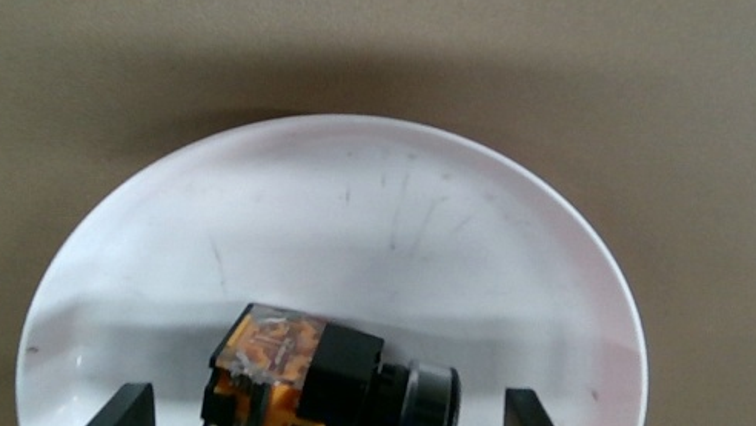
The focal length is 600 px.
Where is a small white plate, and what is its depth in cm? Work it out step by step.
Position in the image: (392, 228)
Edge pixels: (23, 333), (641, 333)
Apparent size = 641 - 23 = 618 px
True size ≈ 17.6 cm
Depth = focal length * true size / apparent size = 600 * 17.6 / 618 = 17.1 cm
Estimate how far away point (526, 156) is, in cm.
17.7
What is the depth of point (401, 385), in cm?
16.3
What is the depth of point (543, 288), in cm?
18.1
